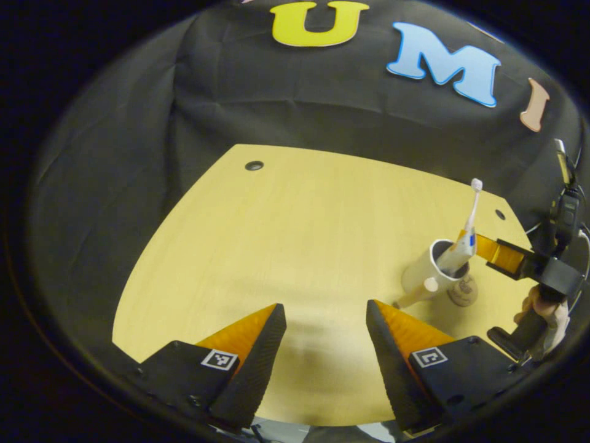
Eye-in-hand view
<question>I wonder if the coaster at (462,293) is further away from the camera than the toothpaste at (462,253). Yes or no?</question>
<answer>Yes.</answer>
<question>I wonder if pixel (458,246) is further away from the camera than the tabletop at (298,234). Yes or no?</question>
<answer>No.</answer>
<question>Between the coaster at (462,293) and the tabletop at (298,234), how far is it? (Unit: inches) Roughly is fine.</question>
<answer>16 inches.</answer>
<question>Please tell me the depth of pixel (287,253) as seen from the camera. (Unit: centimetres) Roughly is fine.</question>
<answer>39 centimetres.</answer>
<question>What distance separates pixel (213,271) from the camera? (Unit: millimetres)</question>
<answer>363 millimetres.</answer>
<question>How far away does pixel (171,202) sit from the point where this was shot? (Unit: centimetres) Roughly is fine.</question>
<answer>89 centimetres.</answer>
